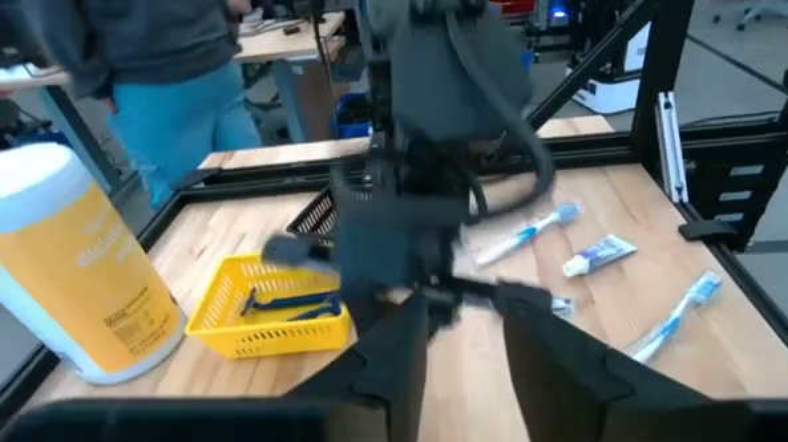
**Question:** Determine if the end effector, advanced 0.2 m along its pointing direction, would still be short of the dark razor @ <291, 300>.
(a) Yes
(b) No
**Answer:** a

**Question:** How should I move, left or right, to get my gripper in line with the dark razor @ <291, 300>?
(a) left
(b) right
**Answer:** a

